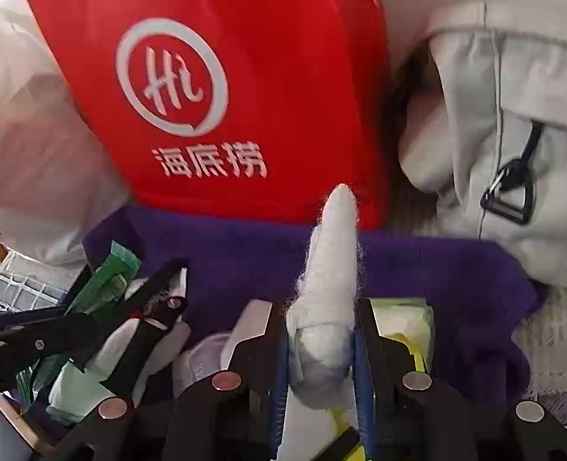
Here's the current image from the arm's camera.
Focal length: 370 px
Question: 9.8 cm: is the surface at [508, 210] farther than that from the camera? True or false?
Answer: True.

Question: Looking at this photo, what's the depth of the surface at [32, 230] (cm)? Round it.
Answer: ~31 cm.

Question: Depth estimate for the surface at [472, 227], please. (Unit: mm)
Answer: ~214 mm.

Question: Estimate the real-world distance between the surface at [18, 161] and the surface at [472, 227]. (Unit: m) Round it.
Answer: ~0.37 m.

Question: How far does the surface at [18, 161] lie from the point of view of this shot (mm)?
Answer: ~269 mm.

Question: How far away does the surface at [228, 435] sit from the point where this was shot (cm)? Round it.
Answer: ~7 cm.

